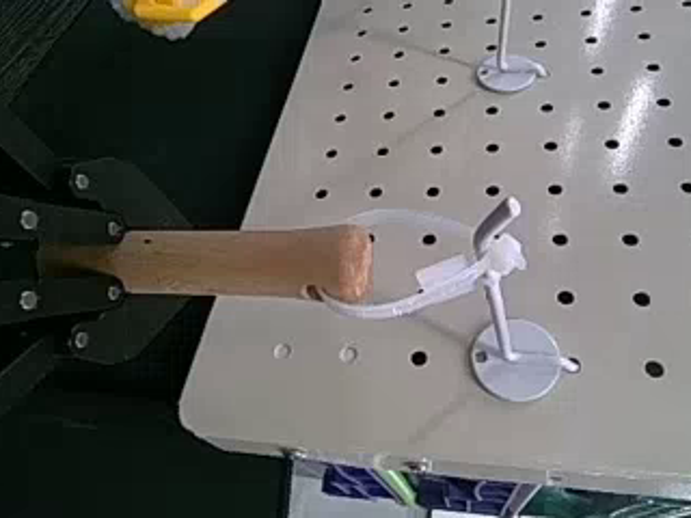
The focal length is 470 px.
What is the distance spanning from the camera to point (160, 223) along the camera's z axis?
0.446 feet

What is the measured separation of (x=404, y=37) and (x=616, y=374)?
0.246 m

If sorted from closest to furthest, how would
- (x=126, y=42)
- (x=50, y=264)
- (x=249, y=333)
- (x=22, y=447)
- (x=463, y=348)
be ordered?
(x=50, y=264) < (x=463, y=348) < (x=249, y=333) < (x=22, y=447) < (x=126, y=42)

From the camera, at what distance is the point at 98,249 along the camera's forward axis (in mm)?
119

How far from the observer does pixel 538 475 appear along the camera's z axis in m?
0.158

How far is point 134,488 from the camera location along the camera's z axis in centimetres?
21.1

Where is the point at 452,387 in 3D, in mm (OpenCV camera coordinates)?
(41, 49, 175)

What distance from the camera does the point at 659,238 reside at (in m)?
0.187

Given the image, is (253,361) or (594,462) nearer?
(594,462)

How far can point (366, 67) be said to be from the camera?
29.8cm

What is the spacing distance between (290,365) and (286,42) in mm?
279

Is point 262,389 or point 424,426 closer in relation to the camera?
point 424,426

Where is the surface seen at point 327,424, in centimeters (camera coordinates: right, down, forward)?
(-0.7, 6.3, 17.9)

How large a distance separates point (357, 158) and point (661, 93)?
164mm

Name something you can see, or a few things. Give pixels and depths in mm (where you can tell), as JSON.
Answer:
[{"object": "white hook", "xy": [497, 314]}, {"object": "short light-brown wooden handle", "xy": [249, 262], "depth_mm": 109}]

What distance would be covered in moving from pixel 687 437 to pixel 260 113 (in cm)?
30.0

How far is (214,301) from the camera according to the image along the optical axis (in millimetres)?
223

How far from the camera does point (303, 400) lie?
0.611 ft
